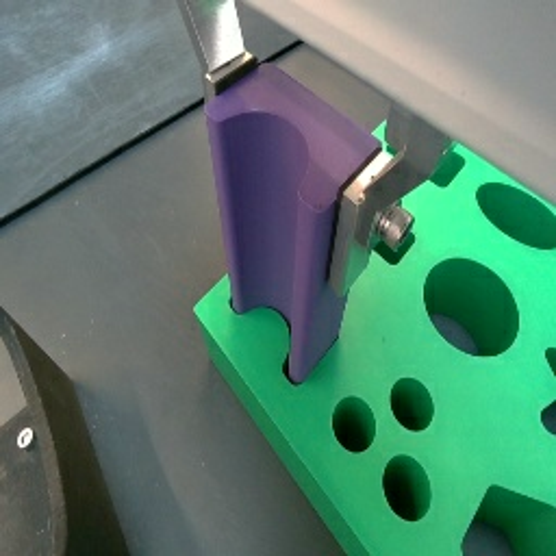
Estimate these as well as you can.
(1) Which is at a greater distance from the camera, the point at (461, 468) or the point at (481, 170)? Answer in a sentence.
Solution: In terms of distance to the camera, between the point at (461, 468) and the point at (481, 170) the larger belongs to the point at (481, 170).
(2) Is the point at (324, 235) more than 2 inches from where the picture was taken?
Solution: Yes.
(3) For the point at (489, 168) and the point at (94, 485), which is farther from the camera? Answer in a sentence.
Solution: Of the pair the point at (489, 168) and the point at (94, 485), the one farther out is the point at (489, 168).
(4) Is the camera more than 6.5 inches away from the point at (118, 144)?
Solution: Yes.
